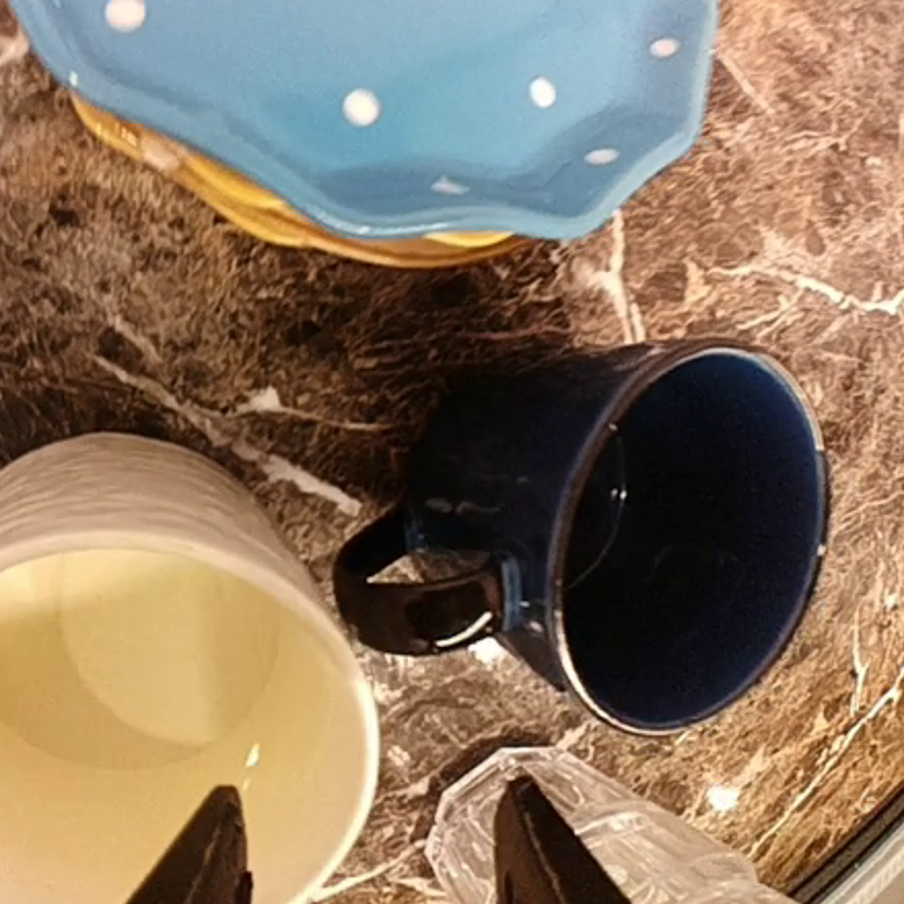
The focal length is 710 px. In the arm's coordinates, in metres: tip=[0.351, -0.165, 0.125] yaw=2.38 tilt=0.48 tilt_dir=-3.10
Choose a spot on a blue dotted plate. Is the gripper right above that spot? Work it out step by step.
Blue dotted plate: pixel (408, 87)
Spot straight below the gripper: (243, 611)
Error right in the image ~ 0.025 m
Error up in the image ~ 0.120 m
Image right, in the arm's axes = (cos(yaw), sin(yaw)) = (cos(2.38), sin(2.38)) = (-0.724, 0.690)
Image up, in the arm's axes = (-sin(yaw), cos(yaw)) = (-0.690, -0.724)
Move = error right * image right + error up * image up = 0.025 * (-0.724, 0.690) + 0.120 * (-0.690, -0.724) = (-0.101, -0.070) m
Target = tip + move = (0.351, -0.165) + (-0.101, -0.070) = (0.250, -0.235) m
Length of the move = sqrt((-0.101)**2 + (-0.070)**2) = 0.123 m
Lined up (within 0.02 m)? 0.123 >= 0.02, so no
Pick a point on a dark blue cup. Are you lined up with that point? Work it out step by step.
Dark blue cup: pixel (637, 489)
Spot straight below the gripper: (243, 611)
Error right in the image ~ 0.116 m
Error up in the image ~ 0.028 m
Image right, in the arm's axes = (cos(yaw), sin(yaw)) = (cos(2.38), sin(2.38)) = (-0.724, 0.690)
Image up, in the arm's axes = (-sin(yaw), cos(yaw)) = (-0.690, -0.724)
Move = error right * image right + error up * image up = 0.116 * (-0.724, 0.690) + 0.028 * (-0.690, -0.724) = (-0.103, 0.060) m
Target = tip + move = (0.351, -0.165) + (-0.103, 0.060) = (0.248, -0.105) m
Length of the move = sqrt((-0.103)**2 + 0.060**2) = 0.119 m
Lined up (within 0.02 m)? 0.119 >= 0.02, so no
